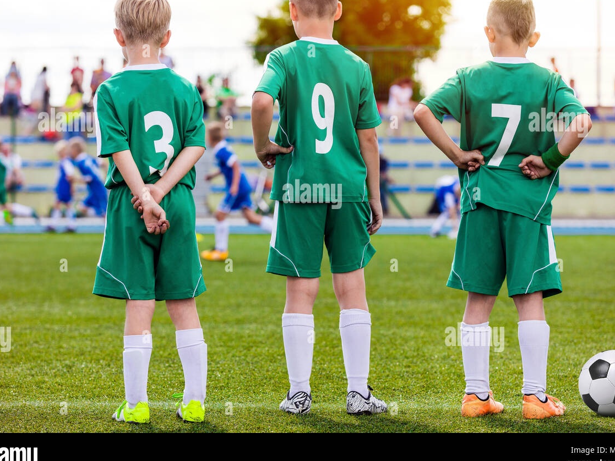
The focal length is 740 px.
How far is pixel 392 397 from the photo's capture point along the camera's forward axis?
368 centimetres

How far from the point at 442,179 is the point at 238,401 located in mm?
11273

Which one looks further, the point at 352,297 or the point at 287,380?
the point at 287,380

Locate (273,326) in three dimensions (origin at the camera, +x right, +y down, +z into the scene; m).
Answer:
(-0.26, 0.74, 5.73)

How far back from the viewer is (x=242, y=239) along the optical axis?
15185mm

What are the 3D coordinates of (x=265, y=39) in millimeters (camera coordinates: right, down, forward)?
(-2069, -9458, 36380)

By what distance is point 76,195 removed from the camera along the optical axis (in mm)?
21859

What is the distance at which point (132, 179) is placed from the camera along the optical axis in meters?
3.09

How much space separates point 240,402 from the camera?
3.56 meters

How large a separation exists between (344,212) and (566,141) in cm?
102

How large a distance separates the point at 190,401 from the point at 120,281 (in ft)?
1.99

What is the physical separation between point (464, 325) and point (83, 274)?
6.69 m

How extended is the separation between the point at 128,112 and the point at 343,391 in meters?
1.77

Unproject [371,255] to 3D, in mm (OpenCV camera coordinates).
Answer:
(306, 120, 3543)

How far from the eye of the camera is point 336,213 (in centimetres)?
339

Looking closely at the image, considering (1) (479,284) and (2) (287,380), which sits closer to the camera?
(1) (479,284)

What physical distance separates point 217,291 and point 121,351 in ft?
9.05

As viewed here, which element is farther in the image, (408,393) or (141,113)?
(408,393)

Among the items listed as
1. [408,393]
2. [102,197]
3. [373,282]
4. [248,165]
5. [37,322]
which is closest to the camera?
[408,393]

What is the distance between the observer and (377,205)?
3543 mm

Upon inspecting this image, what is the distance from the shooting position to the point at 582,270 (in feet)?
31.0

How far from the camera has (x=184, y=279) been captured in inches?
126
